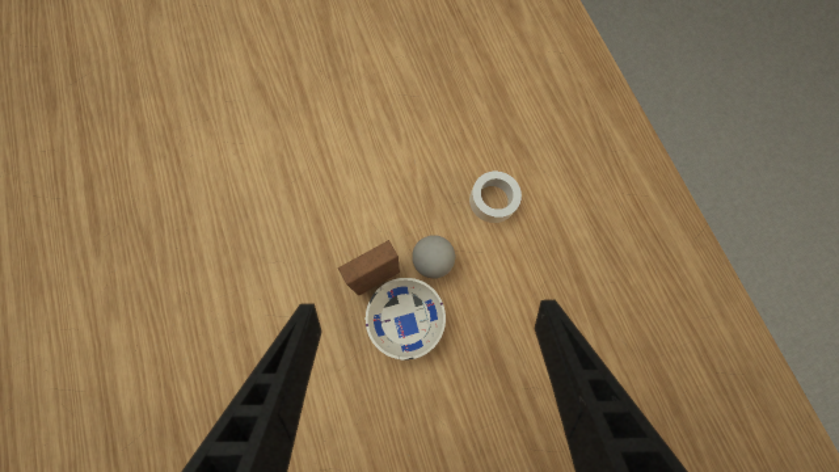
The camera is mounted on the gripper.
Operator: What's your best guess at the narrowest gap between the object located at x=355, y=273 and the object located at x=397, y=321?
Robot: 0.006 m.
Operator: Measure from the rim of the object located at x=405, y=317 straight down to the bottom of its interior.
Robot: 0.023 m.
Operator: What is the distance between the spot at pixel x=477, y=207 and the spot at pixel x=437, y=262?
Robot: 0.074 m.
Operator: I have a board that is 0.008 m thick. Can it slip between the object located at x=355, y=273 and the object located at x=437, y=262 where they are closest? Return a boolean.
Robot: True
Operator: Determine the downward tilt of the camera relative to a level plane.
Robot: 75°.
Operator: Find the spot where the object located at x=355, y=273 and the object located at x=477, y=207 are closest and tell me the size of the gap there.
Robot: 0.095 m.
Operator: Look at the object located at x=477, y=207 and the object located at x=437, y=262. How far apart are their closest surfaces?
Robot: 0.045 m.
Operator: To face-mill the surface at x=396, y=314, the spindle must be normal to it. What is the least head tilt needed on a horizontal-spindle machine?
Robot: 90°.
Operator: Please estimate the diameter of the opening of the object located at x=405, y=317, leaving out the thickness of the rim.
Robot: 0.065 m.
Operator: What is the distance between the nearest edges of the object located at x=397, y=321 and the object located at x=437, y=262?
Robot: 0.007 m.
